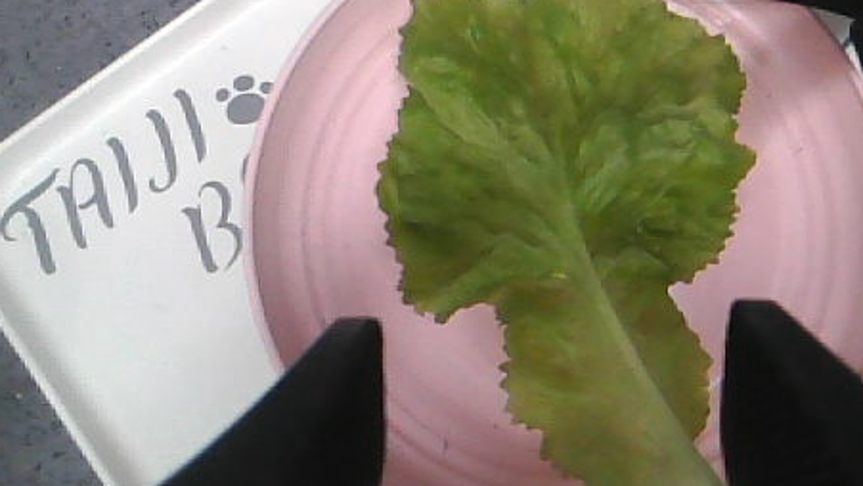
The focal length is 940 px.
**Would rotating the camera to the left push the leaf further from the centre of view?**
Yes.

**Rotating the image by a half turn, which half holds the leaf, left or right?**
Left.

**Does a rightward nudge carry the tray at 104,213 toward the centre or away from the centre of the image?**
Toward the centre.

